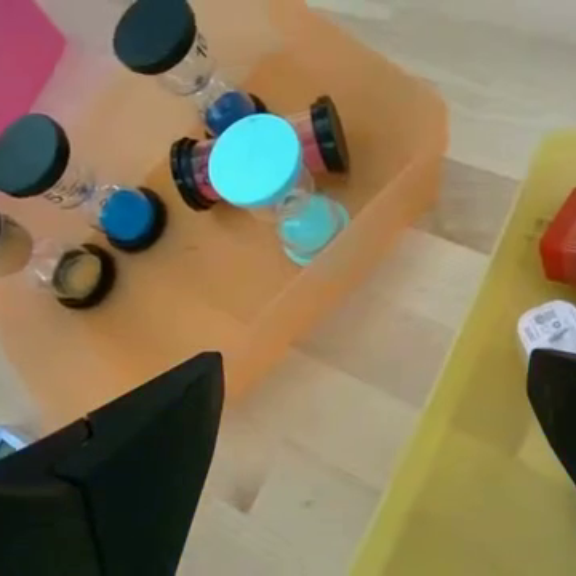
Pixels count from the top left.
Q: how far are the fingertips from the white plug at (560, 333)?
14.5 cm
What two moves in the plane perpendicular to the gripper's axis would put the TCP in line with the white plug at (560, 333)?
8.8 cm right; 4.3 cm down
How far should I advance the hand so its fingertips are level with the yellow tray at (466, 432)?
12.7 cm
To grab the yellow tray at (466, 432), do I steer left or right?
right
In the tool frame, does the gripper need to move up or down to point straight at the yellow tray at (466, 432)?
down
